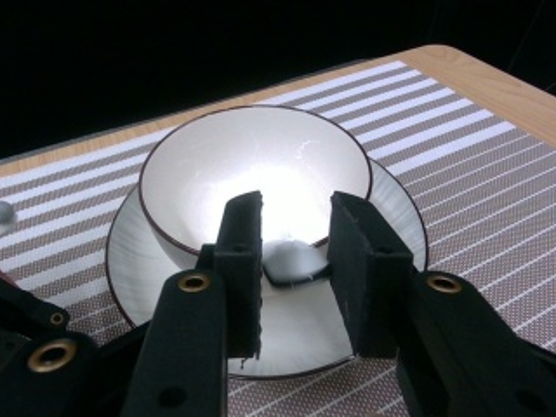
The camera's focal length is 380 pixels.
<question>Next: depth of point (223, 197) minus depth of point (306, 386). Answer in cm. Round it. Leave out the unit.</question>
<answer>4</answer>
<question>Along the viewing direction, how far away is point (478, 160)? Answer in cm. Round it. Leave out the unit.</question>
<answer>30</answer>
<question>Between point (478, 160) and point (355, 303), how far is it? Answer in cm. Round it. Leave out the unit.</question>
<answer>27</answer>
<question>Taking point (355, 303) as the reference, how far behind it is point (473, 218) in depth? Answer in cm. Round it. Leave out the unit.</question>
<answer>18</answer>
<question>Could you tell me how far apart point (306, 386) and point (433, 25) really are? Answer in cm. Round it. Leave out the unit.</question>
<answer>127</answer>
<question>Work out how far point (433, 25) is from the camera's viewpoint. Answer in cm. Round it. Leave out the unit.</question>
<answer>117</answer>
